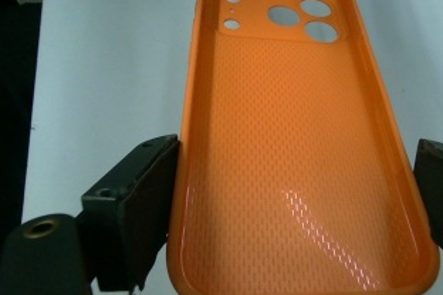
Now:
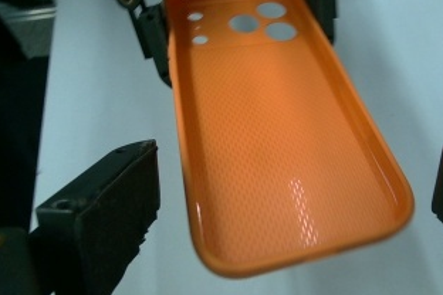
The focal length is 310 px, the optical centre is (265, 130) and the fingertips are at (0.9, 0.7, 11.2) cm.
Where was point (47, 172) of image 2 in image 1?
[41, 129]
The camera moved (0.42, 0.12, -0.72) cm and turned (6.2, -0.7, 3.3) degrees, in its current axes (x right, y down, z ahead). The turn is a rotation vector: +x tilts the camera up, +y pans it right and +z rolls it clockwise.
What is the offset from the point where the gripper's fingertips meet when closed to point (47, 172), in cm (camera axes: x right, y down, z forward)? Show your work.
Match in image 1: (41, 129)
Lens distortion: small
Corrected for the turn = (41, 129) rotated by (-6.2, 0.7, -3.3) degrees = (46, 175)
Parallax in y = 175 - 172 = 3 px, too small to triangulate
Depth ≈ 21.2 cm
Right of the camera ≈ -15.1 cm
Down from the camera ≈ 2.9 cm
From the fingertips = (right, down, depth) - fingertips = (-15.1, 2.9, 21.2) - (0.9, 0.7, 11.2) = (-16.0, 2.2, 10.0) cm
Between the fingers? no
